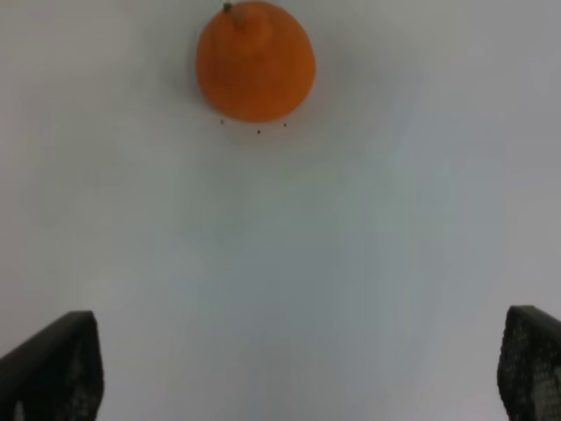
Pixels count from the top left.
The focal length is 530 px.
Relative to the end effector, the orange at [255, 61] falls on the left.
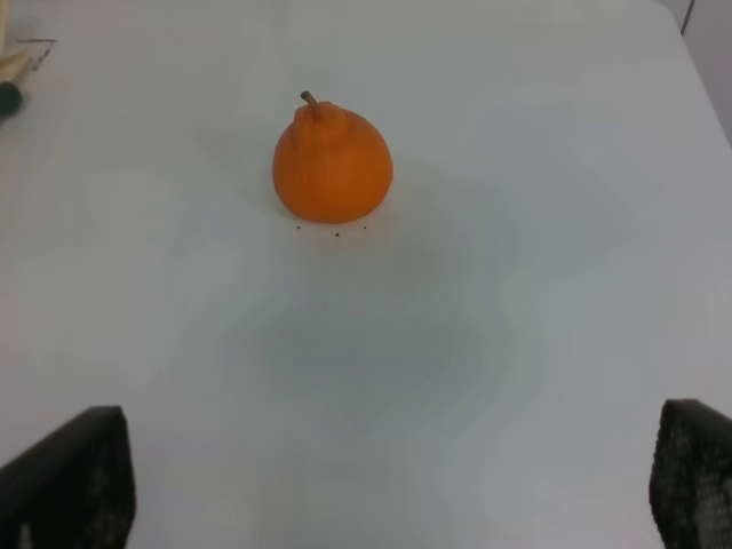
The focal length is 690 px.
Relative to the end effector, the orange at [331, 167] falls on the left.
